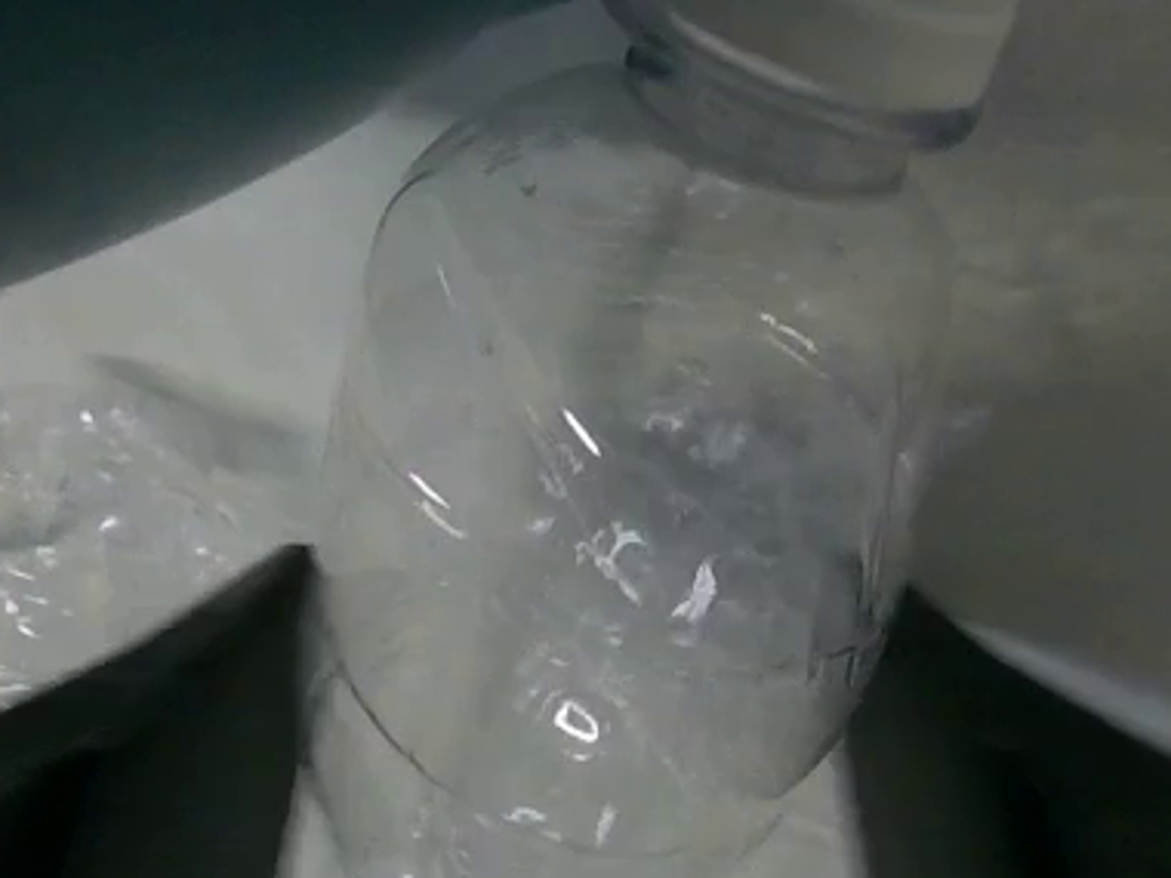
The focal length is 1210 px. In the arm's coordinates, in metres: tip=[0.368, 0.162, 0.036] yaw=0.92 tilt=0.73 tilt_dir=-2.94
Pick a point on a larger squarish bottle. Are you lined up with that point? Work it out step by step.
Larger squarish bottle: pixel (636, 423)
Going straight down, the gripper lands at: (664, 514)
Error right in the image ≈ 0.018 m (as if seen from straight overhead; perspective puts the point's pixel left of the landing spot)
Error up in the image ≈ 0.030 m
Image right, in the arm's axes = (cos(yaw), sin(yaw)) = (cos(0.92), sin(0.92)) = (0.606, 0.796)
Image up, in the arm's axes = (-sin(yaw), cos(yaw)) = (-0.796, 0.606)
Move = error right · image right + error up · image up = 0.018 · (0.606, 0.796) + 0.030 · (-0.796, 0.606) = (-0.013, 0.033) m
Goal = tip + move = (0.368, 0.162) + (-0.013, 0.033) = (0.355, 0.195) m
Distance to move = √((-0.013)² + 0.033²) = 0.035 m
Lined up (within 0.02 m)? 0.035 ≥ 0.02, so no
